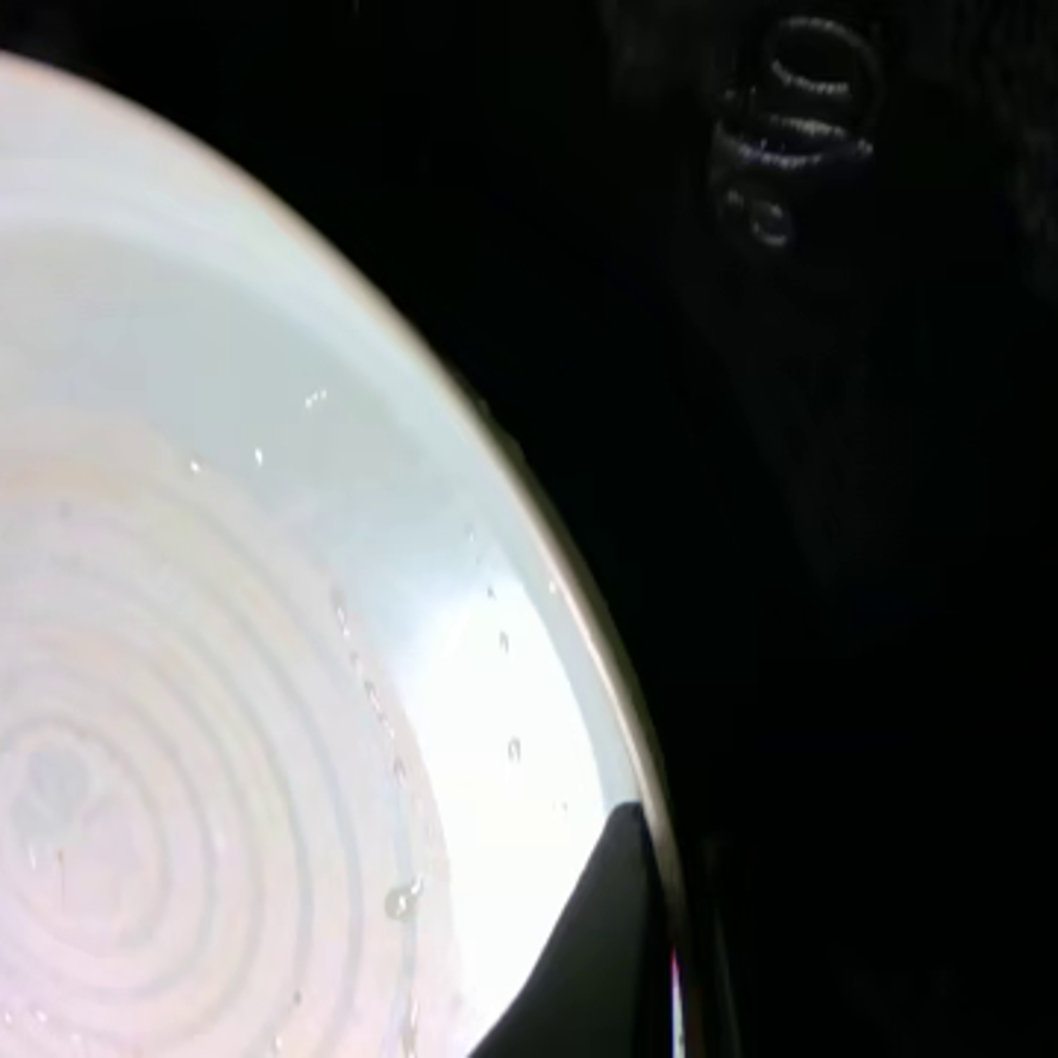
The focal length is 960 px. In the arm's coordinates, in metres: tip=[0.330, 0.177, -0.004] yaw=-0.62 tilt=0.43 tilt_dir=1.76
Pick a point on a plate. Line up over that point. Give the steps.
Plate: at (183, 730)
Spot straight below the gripper: (663, 860)
Gap right in the image ≈ -0.060 m
Gap up in the image ≈ 0.007 m
Image right, in the arm's axes = (cos(yaw), sin(yaw)) = (cos(-0.62), sin(-0.62)) = (0.814, -0.581)
Image up, in the arm's axes = (-sin(yaw), cos(yaw)) = (0.581, 0.814)
Move = gap right · image right + gap up · image up = -0.060 · (0.814, -0.581) + 0.007 · (0.581, 0.814) = (-0.045, 0.041) m
New position = tip + move = (0.330, 0.177) + (-0.045, 0.041) = (0.285, 0.218) m
Distance to move = √((-0.045)² + 0.041²) = 0.061 m
Already lined up (within 0.02 m)? 0.061 ≥ 0.02, so no
